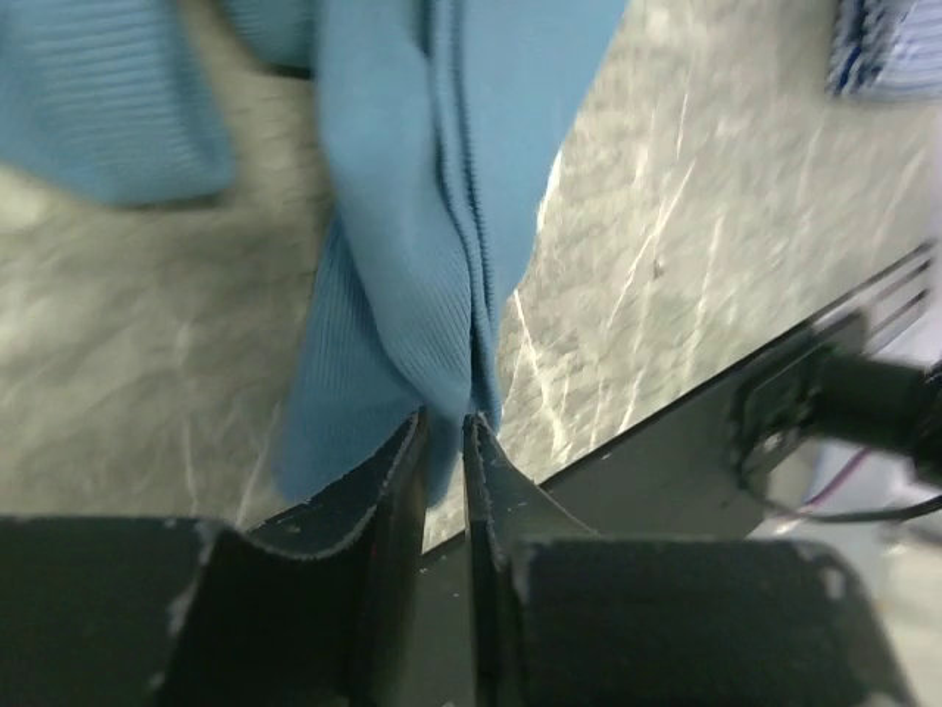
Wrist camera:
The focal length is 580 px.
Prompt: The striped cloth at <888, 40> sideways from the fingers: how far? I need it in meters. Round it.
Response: That's 0.24 m right.

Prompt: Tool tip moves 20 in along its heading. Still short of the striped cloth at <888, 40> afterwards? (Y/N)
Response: N

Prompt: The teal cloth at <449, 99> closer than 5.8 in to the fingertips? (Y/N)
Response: Y

